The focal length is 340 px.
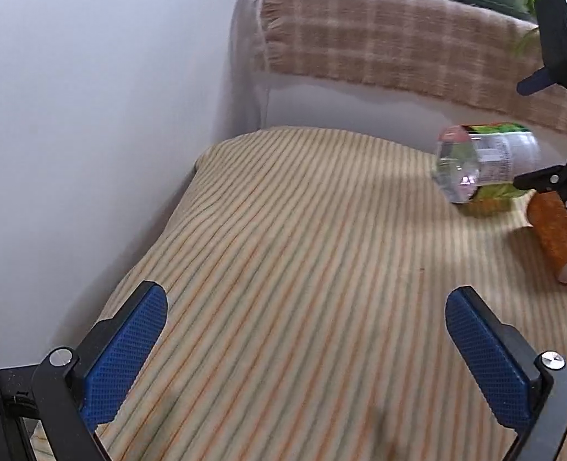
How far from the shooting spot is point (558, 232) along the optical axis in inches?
8.83

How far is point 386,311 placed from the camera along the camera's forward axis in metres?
0.223

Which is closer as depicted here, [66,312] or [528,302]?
[528,302]

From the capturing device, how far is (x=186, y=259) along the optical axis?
25.3 centimetres

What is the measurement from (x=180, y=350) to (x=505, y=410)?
181 mm

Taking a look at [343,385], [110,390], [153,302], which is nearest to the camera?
[110,390]

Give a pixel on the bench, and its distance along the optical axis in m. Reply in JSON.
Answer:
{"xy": [302, 240], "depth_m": 0.275}

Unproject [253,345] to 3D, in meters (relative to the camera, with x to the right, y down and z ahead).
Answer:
(-0.019, 0.072, 0.204)

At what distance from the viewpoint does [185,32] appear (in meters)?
0.305

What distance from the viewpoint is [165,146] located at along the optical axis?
1.122 feet

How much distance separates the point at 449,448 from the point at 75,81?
349 mm

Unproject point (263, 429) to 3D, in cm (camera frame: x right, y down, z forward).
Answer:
(-1.2, 11.0, 16.3)

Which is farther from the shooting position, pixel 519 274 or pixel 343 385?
pixel 519 274

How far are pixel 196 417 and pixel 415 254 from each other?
0.204 metres

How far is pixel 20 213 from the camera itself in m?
0.190

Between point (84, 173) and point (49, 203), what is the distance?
4.3 centimetres

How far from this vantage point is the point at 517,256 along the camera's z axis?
10.17 inches

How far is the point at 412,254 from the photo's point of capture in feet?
0.863

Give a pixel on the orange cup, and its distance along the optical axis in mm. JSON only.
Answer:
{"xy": [563, 242], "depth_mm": 216}
